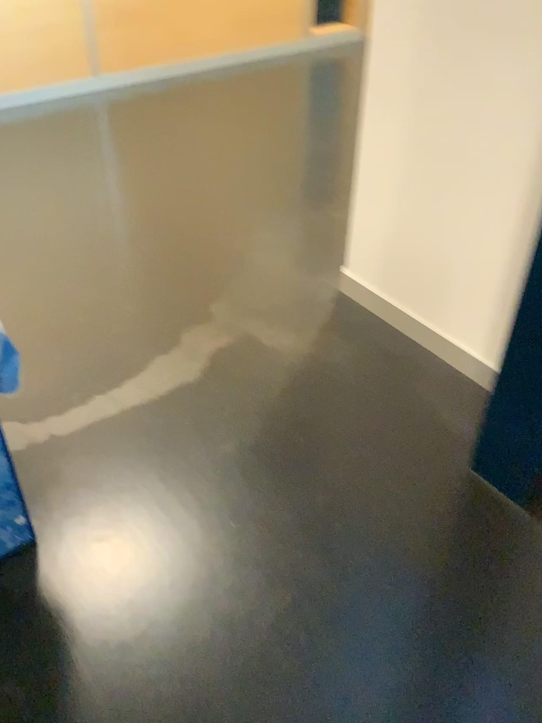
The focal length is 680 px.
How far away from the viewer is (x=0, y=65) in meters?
3.67

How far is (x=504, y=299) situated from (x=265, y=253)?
107cm

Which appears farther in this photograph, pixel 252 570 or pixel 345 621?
pixel 252 570

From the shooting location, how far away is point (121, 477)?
5.71 ft

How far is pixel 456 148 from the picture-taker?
181cm

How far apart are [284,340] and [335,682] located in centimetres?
112

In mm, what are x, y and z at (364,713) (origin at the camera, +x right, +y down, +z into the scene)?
(175, 660, 1296)

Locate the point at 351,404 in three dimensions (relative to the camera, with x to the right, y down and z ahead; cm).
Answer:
(23, 12, 198)

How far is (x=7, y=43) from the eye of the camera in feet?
11.9

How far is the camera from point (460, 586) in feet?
4.97

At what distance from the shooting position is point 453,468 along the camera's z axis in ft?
5.87

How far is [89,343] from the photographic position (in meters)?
2.17

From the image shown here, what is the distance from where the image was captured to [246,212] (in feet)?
9.64

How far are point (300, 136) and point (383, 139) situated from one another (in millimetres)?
1738

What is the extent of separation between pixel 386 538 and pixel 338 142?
2469 mm

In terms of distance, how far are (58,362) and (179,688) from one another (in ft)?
3.61

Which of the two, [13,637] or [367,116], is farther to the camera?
[367,116]

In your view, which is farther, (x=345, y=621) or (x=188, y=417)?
(x=188, y=417)

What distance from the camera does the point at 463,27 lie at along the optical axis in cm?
165

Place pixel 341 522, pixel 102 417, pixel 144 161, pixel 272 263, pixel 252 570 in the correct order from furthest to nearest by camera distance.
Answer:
pixel 144 161 > pixel 272 263 > pixel 102 417 > pixel 341 522 > pixel 252 570

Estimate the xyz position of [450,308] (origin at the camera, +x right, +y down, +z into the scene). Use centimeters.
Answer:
(54, -16, 205)

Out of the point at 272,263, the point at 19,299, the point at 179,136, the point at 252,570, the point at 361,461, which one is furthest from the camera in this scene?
the point at 179,136

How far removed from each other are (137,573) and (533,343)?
3.28ft
